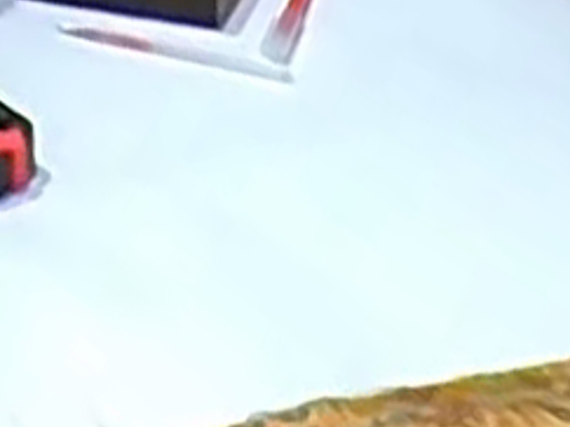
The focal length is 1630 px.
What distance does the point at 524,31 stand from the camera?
72.4 cm

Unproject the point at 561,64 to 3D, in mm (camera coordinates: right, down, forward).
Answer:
(119, -64, 698)

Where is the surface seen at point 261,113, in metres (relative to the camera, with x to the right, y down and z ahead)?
(-0.010, -0.042, 0.684)

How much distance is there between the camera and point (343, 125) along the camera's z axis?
2.224ft

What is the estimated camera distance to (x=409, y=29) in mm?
714

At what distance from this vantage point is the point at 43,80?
688 mm

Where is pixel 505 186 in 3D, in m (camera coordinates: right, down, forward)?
(0.089, -0.011, 0.656)

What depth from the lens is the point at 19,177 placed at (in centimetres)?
61.0

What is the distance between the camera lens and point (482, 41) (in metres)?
0.711

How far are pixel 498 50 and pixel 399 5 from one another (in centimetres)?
5.2

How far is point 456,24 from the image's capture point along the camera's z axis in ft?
2.365

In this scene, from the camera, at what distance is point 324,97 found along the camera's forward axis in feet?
2.251

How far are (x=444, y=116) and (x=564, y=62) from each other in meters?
0.069

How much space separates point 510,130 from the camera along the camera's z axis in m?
0.665
